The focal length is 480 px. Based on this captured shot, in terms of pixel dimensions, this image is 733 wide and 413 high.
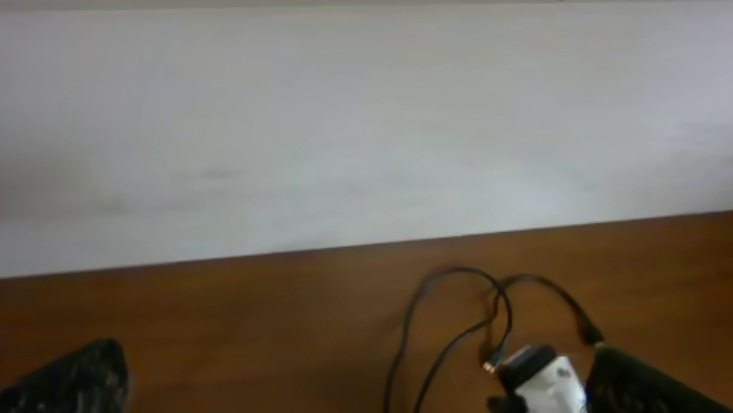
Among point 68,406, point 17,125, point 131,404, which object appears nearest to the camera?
point 68,406

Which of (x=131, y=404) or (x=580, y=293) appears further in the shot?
(x=580, y=293)

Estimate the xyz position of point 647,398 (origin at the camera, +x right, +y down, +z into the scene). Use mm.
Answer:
(46, 31, 79)

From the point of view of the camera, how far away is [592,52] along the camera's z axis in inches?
16.73

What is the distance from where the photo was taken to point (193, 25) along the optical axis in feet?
1.136

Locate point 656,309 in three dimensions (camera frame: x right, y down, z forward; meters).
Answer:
(0.384, 0.137, 0.635)

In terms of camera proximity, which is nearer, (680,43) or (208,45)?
(208,45)

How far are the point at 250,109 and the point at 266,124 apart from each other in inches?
0.89

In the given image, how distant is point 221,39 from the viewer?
1.177 feet

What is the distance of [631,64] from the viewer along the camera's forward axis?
1.460ft

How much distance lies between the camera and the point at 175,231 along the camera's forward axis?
55.5 centimetres

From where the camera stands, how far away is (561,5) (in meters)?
0.378

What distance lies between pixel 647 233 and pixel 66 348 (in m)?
0.781

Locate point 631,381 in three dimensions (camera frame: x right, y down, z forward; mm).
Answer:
(46, 30, 84)

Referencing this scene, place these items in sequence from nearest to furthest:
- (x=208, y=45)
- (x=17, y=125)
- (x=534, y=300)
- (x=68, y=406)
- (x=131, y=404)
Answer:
(x=68, y=406) → (x=208, y=45) → (x=17, y=125) → (x=131, y=404) → (x=534, y=300)

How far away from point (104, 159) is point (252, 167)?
135 millimetres

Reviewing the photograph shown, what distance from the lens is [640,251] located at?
686 mm

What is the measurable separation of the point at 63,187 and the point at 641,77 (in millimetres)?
573

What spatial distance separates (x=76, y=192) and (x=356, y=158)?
0.281 meters

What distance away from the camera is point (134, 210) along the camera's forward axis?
512 millimetres

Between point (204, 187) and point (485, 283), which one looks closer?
point (204, 187)

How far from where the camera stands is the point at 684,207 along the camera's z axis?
0.712m

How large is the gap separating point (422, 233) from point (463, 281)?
3.25 inches
